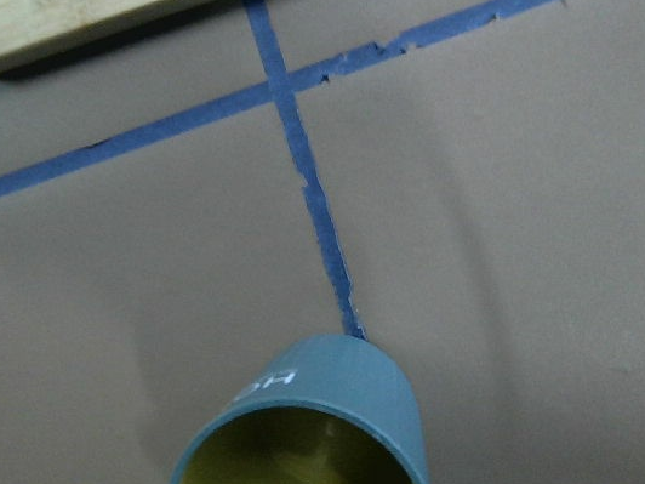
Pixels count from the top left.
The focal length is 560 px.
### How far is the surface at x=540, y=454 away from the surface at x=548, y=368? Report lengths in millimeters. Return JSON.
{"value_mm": 39}

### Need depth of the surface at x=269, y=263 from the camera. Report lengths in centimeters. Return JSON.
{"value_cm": 26.4}

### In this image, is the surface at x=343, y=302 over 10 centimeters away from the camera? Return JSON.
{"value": true}

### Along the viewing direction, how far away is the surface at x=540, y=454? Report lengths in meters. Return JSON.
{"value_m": 0.255}

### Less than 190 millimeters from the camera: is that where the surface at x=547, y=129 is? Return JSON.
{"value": false}

